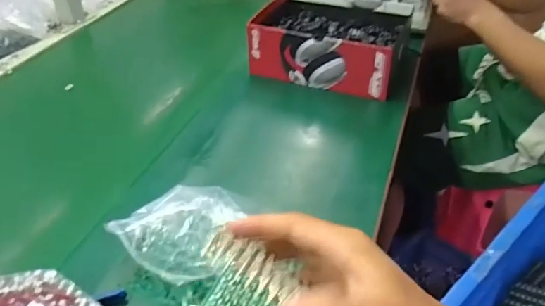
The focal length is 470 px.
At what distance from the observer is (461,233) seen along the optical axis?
1.19 meters

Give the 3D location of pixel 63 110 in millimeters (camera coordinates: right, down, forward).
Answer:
(-396, -81, 918)

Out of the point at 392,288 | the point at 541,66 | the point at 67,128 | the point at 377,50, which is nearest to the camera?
the point at 392,288

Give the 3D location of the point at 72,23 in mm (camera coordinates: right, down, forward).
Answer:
(-422, -274, 1025)

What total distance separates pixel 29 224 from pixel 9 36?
15.18 inches

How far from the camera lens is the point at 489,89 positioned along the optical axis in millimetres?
1042

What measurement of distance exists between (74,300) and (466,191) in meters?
1.03

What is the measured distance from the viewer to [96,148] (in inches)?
36.92

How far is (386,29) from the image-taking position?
32.75 inches

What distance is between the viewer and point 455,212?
3.976ft

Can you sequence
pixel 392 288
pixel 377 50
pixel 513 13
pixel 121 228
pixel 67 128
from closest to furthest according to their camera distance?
pixel 392 288 < pixel 121 228 < pixel 377 50 < pixel 67 128 < pixel 513 13

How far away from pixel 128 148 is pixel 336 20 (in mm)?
484

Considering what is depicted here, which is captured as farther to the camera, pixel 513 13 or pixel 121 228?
pixel 513 13

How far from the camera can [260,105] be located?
76.4 centimetres

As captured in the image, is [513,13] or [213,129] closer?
[213,129]

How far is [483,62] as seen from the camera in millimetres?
1179

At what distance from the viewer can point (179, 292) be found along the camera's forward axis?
0.46 meters

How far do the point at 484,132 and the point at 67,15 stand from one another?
0.91 metres

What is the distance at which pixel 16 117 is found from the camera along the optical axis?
0.86m

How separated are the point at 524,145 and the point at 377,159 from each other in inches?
15.44

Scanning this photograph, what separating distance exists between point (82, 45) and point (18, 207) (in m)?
0.39

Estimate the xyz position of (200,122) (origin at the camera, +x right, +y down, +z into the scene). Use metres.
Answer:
(-0.115, -0.049, 0.760)

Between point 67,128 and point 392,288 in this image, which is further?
point 67,128
